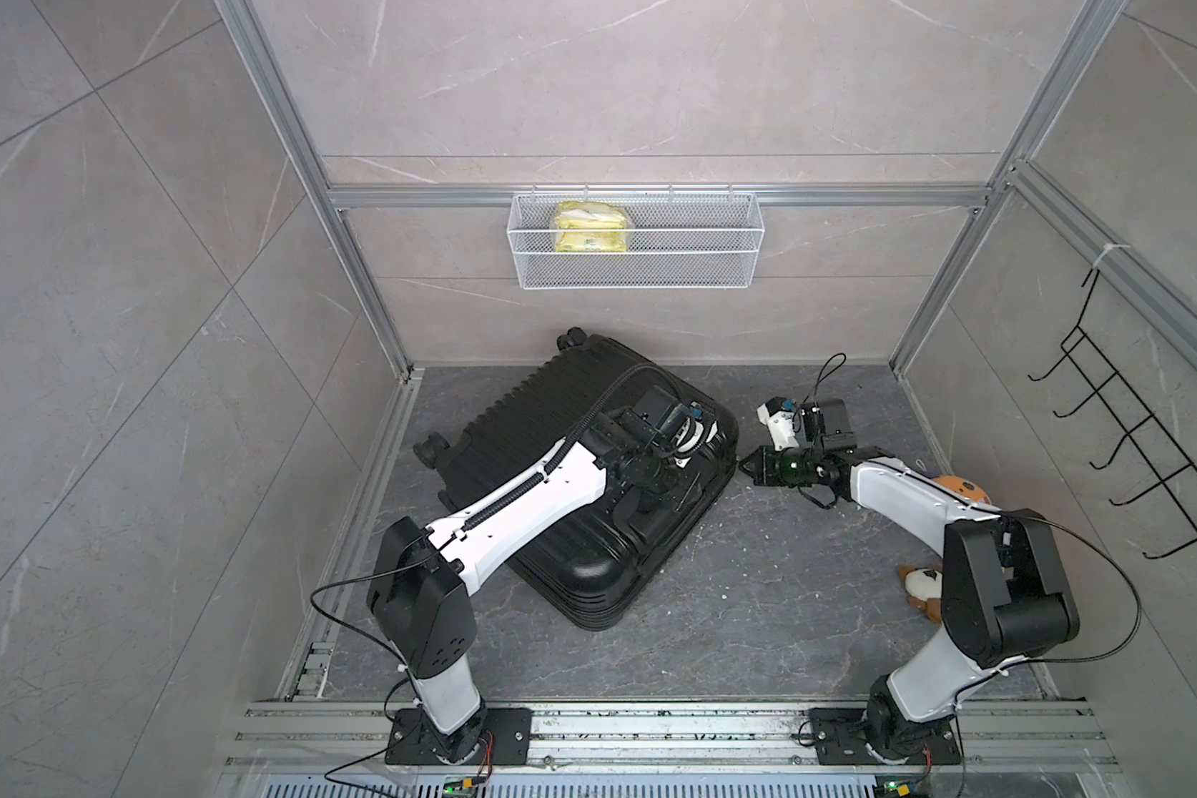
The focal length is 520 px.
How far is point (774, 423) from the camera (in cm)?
87.2
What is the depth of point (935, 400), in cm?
116.1
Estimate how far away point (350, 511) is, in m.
1.05
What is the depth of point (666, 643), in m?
0.84
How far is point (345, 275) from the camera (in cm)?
103.6
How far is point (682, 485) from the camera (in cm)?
70.8
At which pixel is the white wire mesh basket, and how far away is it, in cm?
(671, 241), 91.3 cm
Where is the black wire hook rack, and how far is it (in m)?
(1105, 381), 0.731 m
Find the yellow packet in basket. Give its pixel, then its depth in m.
(569, 214), 0.883 m
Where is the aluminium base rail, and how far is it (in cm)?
(716, 757), 74.4 cm
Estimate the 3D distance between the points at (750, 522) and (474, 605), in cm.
51.0
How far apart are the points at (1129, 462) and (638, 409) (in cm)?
68.7
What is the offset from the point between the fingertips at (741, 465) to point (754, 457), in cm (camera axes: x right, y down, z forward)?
1.5, -1.9, -3.9
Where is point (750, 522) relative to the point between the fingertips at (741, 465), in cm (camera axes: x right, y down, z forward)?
2.5, 10.9, 3.3
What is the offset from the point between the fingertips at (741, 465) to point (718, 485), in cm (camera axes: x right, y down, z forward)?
-5.8, 2.0, -10.1
